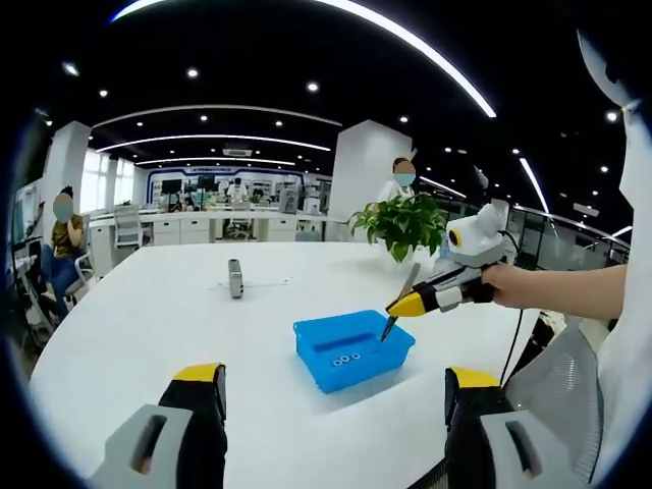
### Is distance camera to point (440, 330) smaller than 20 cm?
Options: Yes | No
No

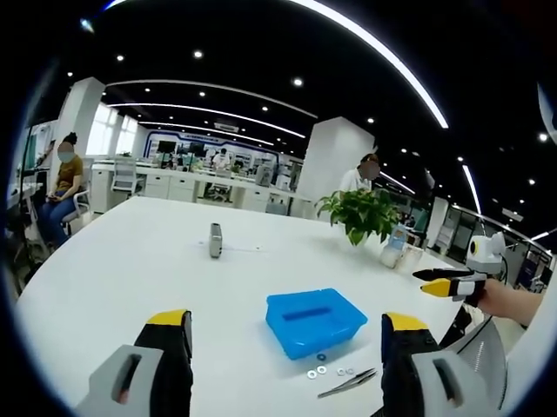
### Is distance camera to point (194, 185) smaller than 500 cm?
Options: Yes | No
Yes

